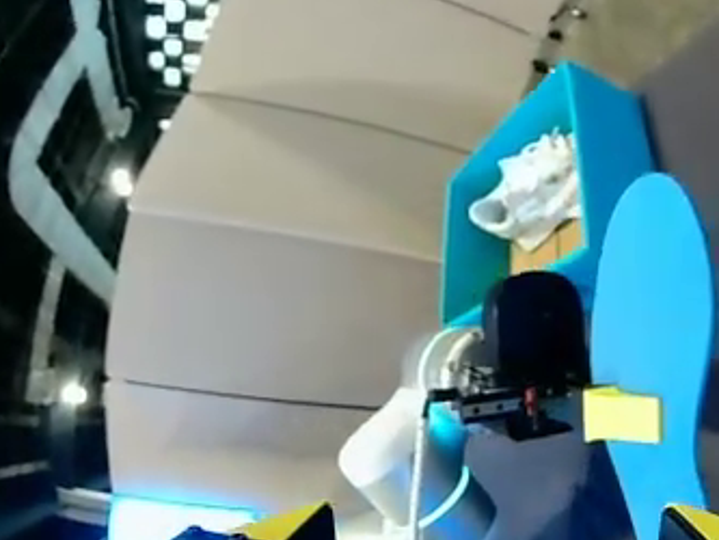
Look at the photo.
camera depth of point (452, 152): 2.4 metres
camera depth of point (219, 201): 1.9 metres
camera depth of point (432, 33): 2.2 metres
camera depth of point (476, 357): 0.3 metres
camera depth of point (316, 379): 1.9 metres
camera depth of point (439, 497): 0.4 metres
point (633, 176) camera range: 0.5 metres
